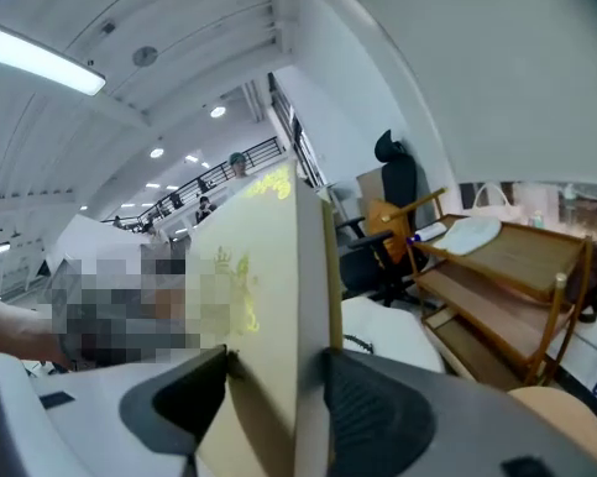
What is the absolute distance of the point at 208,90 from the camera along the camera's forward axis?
1829 millimetres

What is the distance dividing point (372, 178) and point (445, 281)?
1162 mm

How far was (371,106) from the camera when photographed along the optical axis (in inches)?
46.67

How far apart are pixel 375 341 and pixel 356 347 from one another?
0.081 meters

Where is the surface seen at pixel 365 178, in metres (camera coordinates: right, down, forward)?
(0.662, -0.595, 1.788)

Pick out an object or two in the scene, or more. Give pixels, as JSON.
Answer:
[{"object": "table", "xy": [570, 426]}, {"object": "book", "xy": [273, 310]}, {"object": "wooden rack", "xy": [509, 272]}]

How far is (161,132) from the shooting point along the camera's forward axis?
1.899m

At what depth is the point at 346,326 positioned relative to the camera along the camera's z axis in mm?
825

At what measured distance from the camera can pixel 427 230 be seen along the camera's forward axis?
2.418ft

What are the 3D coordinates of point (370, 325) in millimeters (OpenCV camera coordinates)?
(322, 375, 746)

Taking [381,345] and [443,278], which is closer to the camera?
[381,345]

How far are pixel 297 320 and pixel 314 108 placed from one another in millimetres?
2745

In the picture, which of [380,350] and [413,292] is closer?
[380,350]

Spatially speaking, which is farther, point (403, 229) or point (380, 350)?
point (403, 229)

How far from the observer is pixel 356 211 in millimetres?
2343

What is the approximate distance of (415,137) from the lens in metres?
0.970

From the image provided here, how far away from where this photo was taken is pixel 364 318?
2.612 ft

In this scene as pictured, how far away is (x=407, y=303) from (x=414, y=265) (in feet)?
1.632
